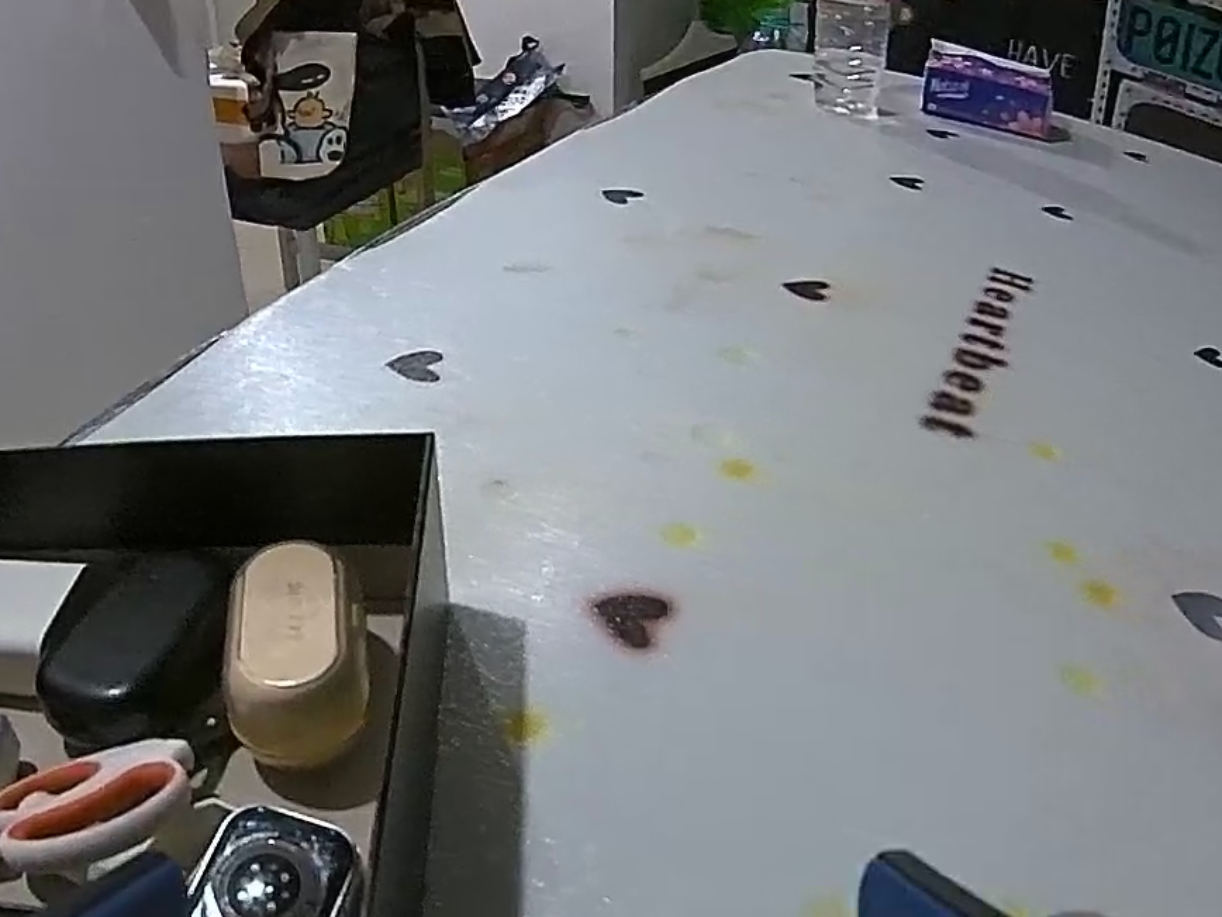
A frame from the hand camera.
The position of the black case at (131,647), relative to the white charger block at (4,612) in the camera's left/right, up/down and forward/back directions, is 0.05 m right, 0.01 m down and 0.01 m back.
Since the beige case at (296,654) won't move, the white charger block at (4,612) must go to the right in the image to meet it.
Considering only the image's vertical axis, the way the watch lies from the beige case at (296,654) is down.
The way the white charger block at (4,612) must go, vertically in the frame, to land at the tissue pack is up.
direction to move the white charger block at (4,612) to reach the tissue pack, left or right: right
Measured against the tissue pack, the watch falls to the left in the image.
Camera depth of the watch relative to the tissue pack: closer.
